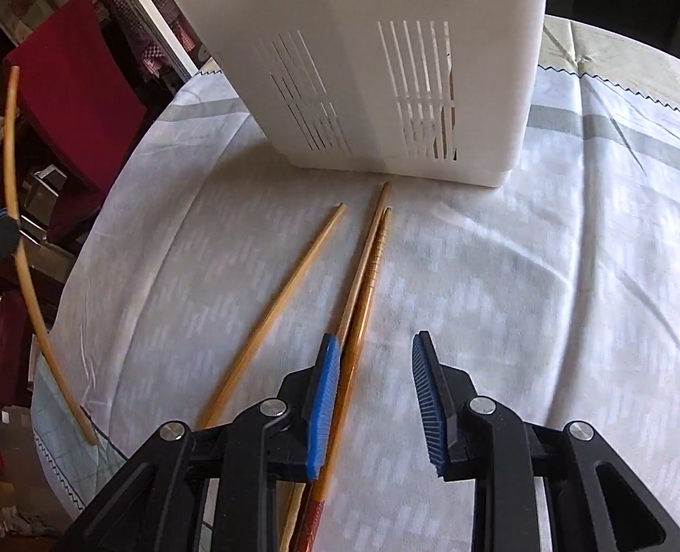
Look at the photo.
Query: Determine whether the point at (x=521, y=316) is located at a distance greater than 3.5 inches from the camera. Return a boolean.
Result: True
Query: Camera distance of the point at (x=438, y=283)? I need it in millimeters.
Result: 146 millimeters, roughly.
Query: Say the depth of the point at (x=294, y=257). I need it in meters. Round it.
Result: About 0.17 meters from the camera.
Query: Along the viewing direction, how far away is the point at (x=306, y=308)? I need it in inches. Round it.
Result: It's 6 inches away.
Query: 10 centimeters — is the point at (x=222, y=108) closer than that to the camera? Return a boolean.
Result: False
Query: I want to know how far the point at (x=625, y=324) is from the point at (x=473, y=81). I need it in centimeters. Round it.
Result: About 13 centimeters.
